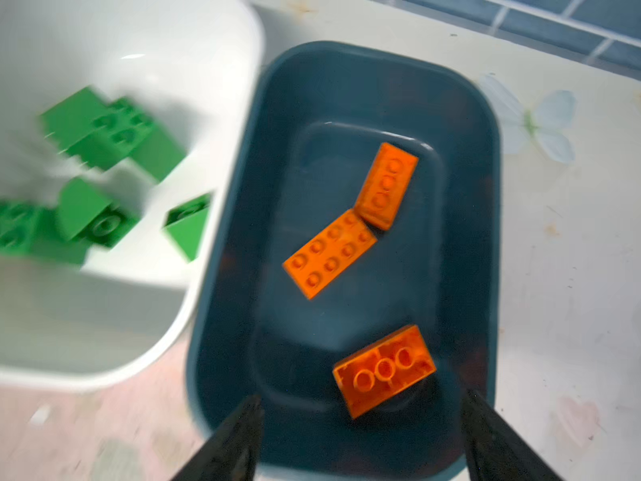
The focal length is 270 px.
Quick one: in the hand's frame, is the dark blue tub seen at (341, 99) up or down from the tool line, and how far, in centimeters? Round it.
Up: 9 centimetres

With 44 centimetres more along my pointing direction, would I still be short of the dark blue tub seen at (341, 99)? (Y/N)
N

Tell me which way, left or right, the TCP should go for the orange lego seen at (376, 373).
Right

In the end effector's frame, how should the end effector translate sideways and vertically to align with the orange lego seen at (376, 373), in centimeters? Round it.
Right: 1 centimetre, down: 6 centimetres

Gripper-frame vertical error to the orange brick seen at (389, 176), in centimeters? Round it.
Up: 4 centimetres

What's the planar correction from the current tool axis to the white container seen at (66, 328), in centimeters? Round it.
Left: 20 centimetres, down: 4 centimetres

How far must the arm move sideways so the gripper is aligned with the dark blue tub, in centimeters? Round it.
1 centimetre to the left

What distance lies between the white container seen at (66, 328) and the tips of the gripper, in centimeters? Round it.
Approximately 22 centimetres

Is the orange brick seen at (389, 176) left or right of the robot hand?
Right

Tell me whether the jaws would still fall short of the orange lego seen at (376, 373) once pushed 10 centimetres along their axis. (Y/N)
N

